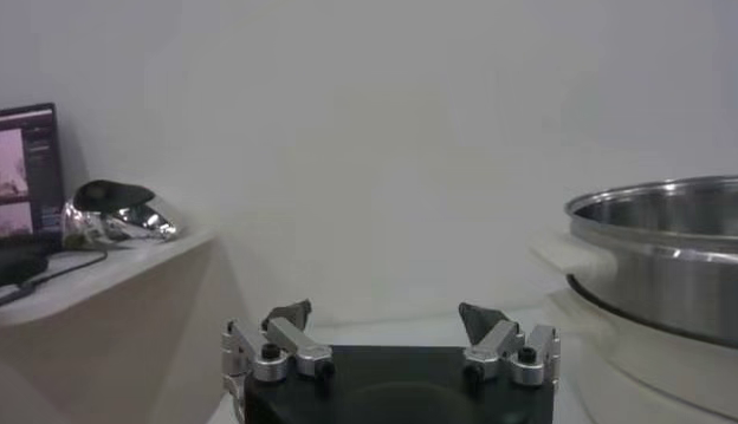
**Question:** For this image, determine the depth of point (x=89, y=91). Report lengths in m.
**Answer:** 0.749

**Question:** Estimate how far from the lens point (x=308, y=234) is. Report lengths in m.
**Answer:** 0.727

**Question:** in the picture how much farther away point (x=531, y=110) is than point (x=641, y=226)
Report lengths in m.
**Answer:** 0.200

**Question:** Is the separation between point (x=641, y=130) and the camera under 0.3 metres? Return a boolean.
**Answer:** False

